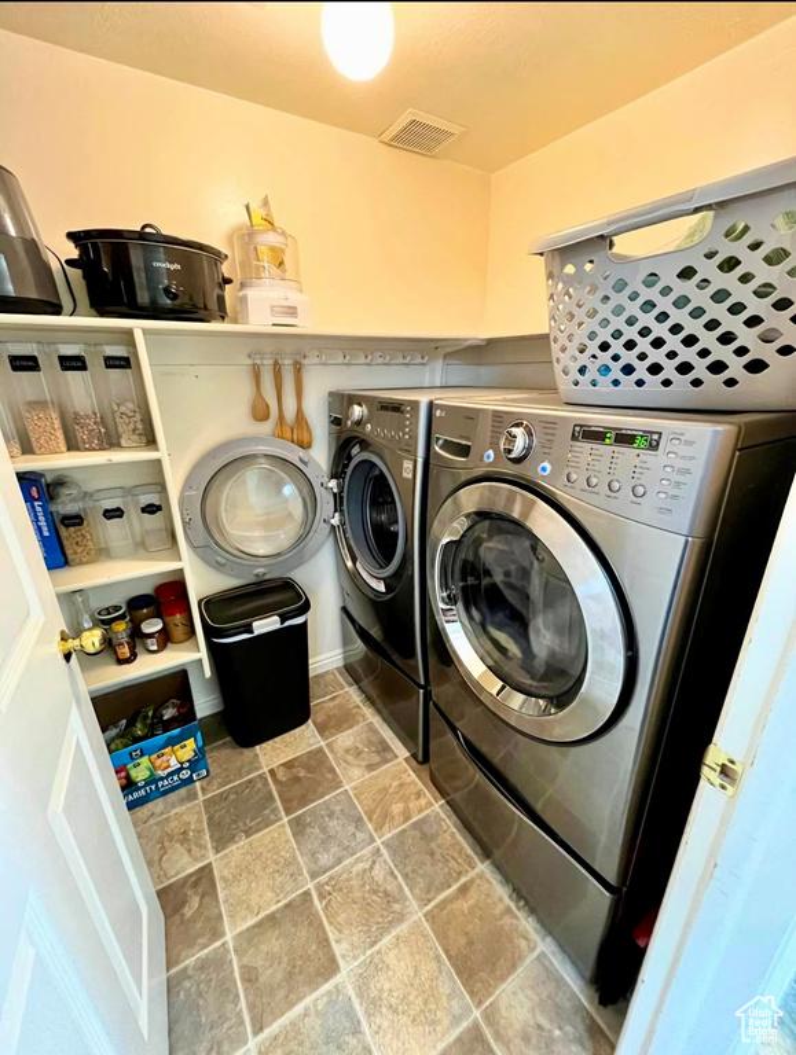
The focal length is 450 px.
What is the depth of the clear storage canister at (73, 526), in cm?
137.5
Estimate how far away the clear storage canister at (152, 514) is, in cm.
153.0
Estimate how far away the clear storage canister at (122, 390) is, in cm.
138.8
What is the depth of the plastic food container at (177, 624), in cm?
155.9
